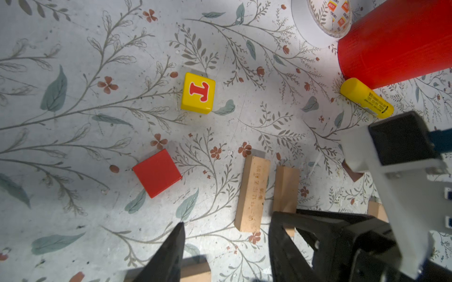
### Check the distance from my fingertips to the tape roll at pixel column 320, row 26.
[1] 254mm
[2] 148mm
1

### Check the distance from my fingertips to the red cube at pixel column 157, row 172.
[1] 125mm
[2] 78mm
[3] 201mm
2

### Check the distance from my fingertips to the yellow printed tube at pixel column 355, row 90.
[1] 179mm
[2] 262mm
2

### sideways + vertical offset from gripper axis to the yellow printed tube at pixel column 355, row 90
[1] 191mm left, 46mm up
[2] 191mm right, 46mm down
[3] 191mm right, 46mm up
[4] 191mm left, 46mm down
3

